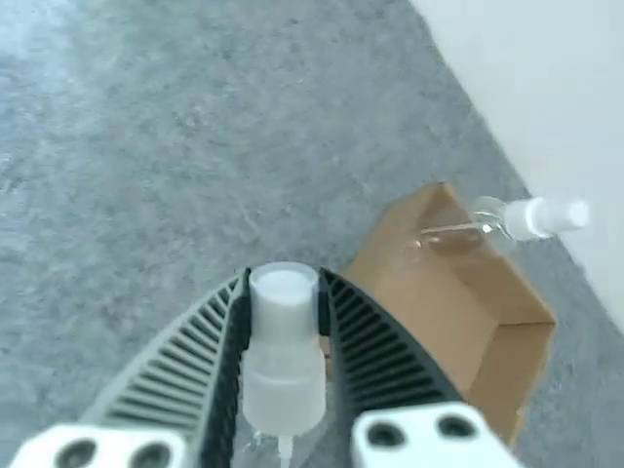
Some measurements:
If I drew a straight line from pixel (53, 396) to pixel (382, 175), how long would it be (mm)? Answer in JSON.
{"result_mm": 287}
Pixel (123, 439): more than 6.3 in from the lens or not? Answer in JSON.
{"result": false}
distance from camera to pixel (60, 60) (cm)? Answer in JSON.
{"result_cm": 27.7}
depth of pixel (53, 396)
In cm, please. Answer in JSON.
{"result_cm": 24.2}
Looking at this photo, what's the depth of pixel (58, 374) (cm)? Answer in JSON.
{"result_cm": 24.5}
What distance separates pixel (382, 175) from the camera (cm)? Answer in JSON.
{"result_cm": 38.6}
